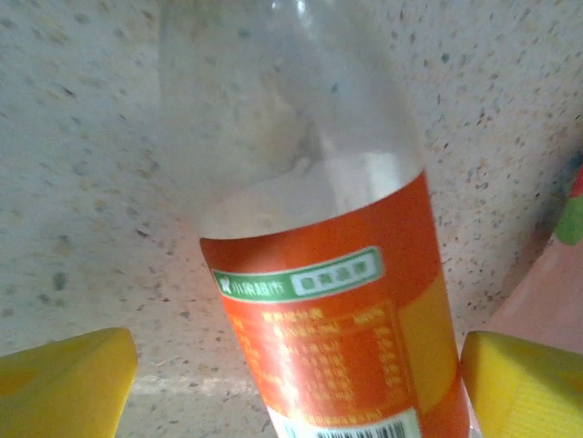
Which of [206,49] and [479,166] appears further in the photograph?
[479,166]

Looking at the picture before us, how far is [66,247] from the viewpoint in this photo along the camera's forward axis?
0.102 metres

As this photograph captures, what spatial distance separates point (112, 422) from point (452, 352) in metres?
0.082

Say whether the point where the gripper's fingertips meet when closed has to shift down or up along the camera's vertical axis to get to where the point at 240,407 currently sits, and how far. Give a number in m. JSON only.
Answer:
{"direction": "down", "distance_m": 0.036}

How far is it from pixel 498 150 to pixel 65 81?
0.507ft

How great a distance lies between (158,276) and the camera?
4.42 inches

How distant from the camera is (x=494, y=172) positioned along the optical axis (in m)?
0.146

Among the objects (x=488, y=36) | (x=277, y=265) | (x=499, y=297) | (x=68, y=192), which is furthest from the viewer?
(x=499, y=297)

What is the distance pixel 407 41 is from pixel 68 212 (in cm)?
12.2

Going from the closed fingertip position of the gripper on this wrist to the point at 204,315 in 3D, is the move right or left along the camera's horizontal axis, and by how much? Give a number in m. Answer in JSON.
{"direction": "left", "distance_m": 0.031}

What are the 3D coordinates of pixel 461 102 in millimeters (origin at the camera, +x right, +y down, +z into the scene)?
(65, -44, 134)

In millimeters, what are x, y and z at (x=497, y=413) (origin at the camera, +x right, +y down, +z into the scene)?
(46, 43, 77)

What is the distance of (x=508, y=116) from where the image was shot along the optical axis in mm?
142

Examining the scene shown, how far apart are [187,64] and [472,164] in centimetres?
11.3

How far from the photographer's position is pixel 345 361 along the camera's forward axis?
68mm

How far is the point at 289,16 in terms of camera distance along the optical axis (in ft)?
0.357

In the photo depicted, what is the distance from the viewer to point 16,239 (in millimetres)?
98

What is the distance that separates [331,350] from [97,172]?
0.267 ft

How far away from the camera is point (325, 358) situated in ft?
0.223

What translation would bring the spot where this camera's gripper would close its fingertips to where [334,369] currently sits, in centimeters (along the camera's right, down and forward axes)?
(0.7, -0.5, -2.5)

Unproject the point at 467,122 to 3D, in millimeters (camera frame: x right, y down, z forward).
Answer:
(69, -37, 137)

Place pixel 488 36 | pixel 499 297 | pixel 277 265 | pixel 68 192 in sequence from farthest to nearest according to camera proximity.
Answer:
pixel 499 297, pixel 488 36, pixel 68 192, pixel 277 265

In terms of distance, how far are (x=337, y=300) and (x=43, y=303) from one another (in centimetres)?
9.1

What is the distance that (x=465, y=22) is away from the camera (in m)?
0.128

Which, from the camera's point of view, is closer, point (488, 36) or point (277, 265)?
point (277, 265)

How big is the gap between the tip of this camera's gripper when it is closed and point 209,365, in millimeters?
46

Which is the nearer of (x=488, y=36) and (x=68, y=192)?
(x=68, y=192)
